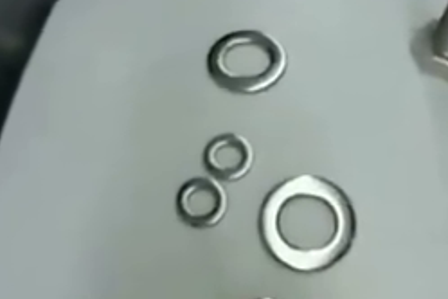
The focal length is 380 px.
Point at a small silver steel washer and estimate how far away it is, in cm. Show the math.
Position in the image: (227, 141)
Edge pixels: (204, 156), (252, 156)
Size in the image = 252 − 204 = 48 px
Actual size ≈ 1.9 cm
Depth = focal length × actual size ÷ size in the image = 380 × 1.9 ÷ 48 = 15.0 cm
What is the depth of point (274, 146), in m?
0.15
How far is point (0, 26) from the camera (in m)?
0.19
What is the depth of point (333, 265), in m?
0.13
